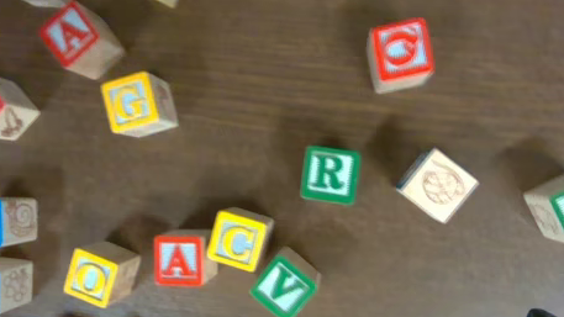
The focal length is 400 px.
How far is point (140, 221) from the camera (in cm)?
27.5
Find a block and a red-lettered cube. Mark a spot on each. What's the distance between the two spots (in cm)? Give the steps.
Block: pixel (438, 185), depth ~ 22.1 cm
Red-lettered cube: pixel (79, 38), depth ~ 24.2 cm
Gap across the image ~ 22.9 cm
Depth gap = 24.2 - 22.1 = 2.1 cm
Distance = sqrt(gap across the image**2 + depth gap**2) = sqrt(22.9**2 + 2.1**2) = 23.0 cm
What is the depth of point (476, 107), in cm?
24.5
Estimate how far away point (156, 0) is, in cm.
26.6
